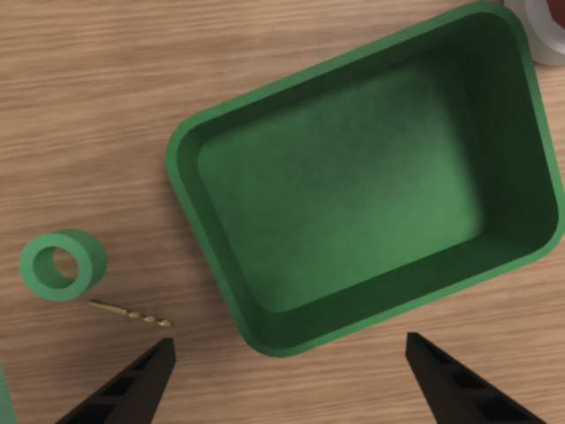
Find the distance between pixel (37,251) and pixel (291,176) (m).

about 0.190 m

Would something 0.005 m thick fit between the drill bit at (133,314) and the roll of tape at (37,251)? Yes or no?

yes

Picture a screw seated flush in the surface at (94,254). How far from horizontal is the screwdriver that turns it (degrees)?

about 0°

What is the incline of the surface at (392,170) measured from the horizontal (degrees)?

about 0°

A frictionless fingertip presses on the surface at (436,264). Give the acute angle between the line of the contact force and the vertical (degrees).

about 90°

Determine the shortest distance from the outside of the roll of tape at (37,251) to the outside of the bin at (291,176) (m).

about 0.087 m

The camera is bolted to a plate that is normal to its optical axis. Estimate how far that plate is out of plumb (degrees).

about 82°

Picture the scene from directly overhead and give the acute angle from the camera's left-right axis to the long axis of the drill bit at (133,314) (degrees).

about 18°

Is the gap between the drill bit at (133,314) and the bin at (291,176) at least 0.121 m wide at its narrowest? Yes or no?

no

